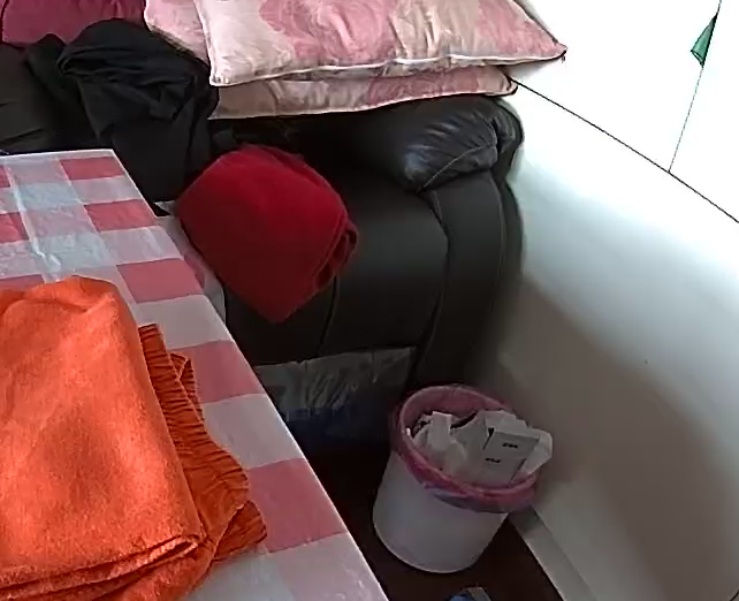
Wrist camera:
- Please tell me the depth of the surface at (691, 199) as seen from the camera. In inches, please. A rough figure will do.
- 33 inches
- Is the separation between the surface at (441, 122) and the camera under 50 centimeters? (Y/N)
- N
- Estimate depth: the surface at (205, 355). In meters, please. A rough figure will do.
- 0.44 meters
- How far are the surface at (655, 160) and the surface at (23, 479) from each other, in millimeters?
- 864 millimeters
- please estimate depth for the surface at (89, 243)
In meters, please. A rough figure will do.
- 0.52 meters
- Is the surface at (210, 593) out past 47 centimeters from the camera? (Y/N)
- N
